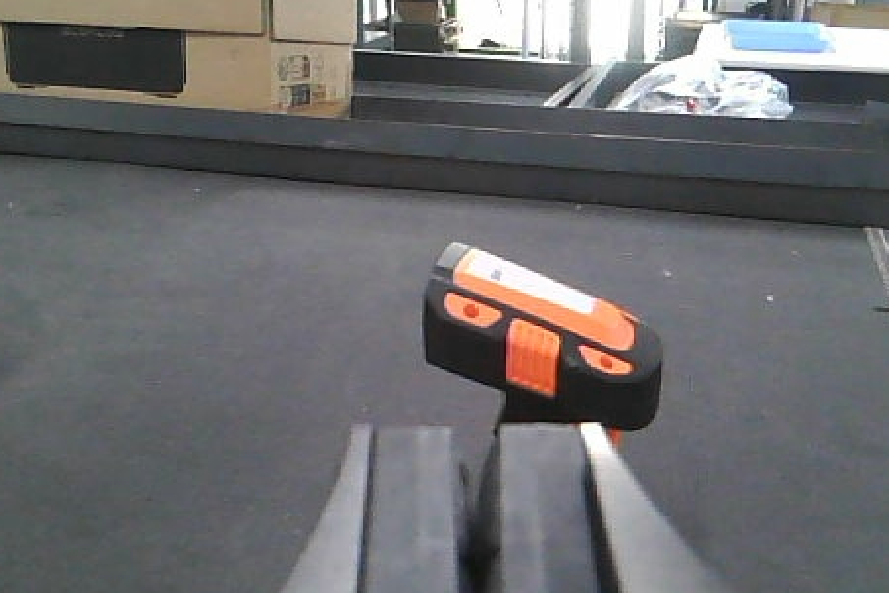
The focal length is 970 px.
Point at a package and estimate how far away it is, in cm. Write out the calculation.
Position in the image: (681, 87)
Edge pixels: (636, 82), (785, 90)
Span in pixels = sqrt((785 - 636)**2 + (90 - 82)**2) = 149 px
Real span ~ 26.6 cm
Distance = focal length * real span / span in pixels = 970 * 26.6 / 149 = 173.2 cm
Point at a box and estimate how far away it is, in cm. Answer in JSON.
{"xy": [203, 10], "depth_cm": 114.8}
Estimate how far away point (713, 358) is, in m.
0.730
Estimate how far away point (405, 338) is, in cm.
76.2
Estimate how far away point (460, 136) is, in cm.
108.3
